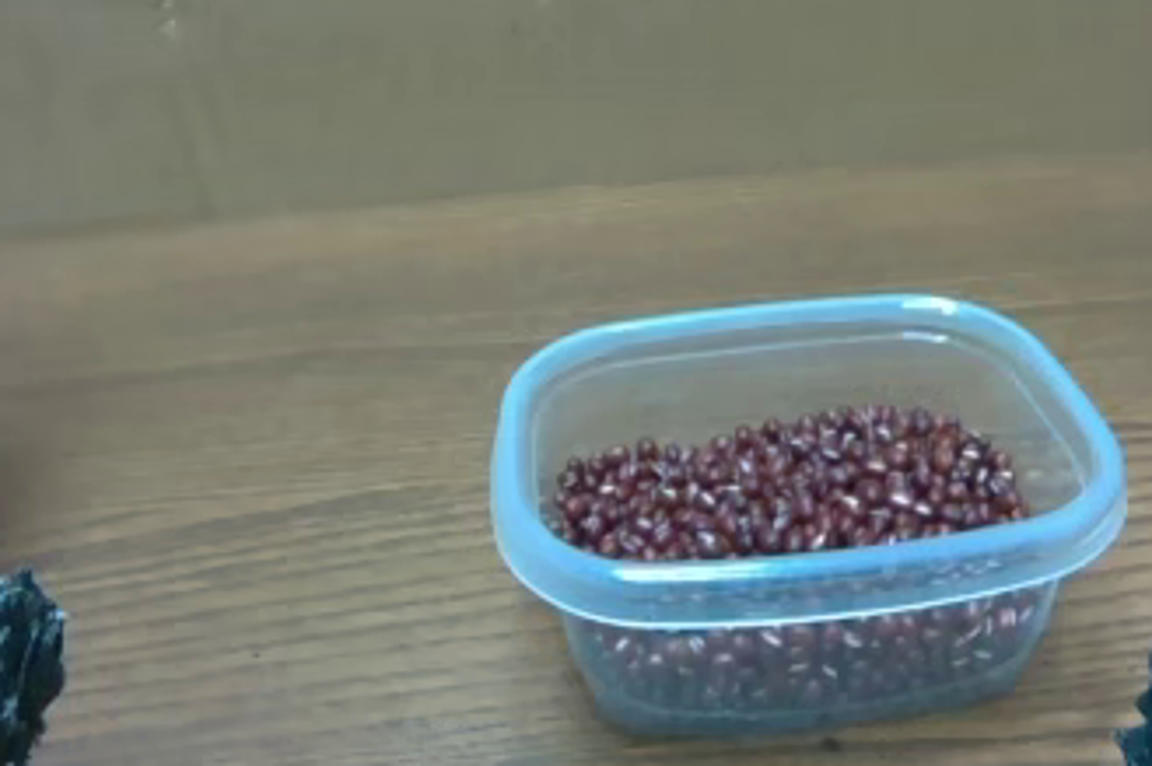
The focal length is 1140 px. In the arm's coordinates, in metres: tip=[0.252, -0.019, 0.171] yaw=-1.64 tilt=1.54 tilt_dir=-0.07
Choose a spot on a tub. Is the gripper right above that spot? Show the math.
Tub: at (551, 389)
Where the gripper would land: below the image
Gap right in the image: about -0.025 m
Gap up in the image: about 0.208 m
Image right, in the arm's axes = (cos(yaw), sin(yaw)) = (cos(-1.64), sin(-1.64)) = (-0.069, -0.998)
Image up, in the arm's axes = (-sin(yaw), cos(yaw)) = (0.998, -0.069)
Move = gap right * image right + gap up * image up = -0.025 * (-0.069, -0.998) + 0.208 * (0.998, -0.069) = (0.209, 0.011) m
Target = tip + move = (0.252, -0.019) + (0.209, 0.011) = (0.461, -0.008) m
Length of the move = sqrt(0.209^2 + 0.011^2) = 0.209 m
Lined up (within 0.02 m)? 0.209 >= 0.02, so no
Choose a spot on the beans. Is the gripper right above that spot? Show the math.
Beans: at (800, 487)
Where the gripper would land: below the image
Gap right in the image: about 0.044 m
Gap up in the image: about 0.189 m
Image right, in the arm's axes = (cos(yaw), sin(yaw)) = (cos(-1.64), sin(-1.64)) = (-0.069, -0.998)
Image up, in the arm's axes = (-sin(yaw), cos(yaw)) = (0.998, -0.069)
Move = gap right * image right + gap up * image up = 0.044 * (-0.069, -0.998) + 0.189 * (0.998, -0.069) = (0.186, -0.057) m
Target = tip + move = (0.252, -0.019) + (0.186, -0.057) = (0.438, -0.076) m
Length of the move = sqrt(0.186^2 + (-0.057)^2) = 0.195 m
Lined up (within 0.02 m)? 0.195 >= 0.02, so no
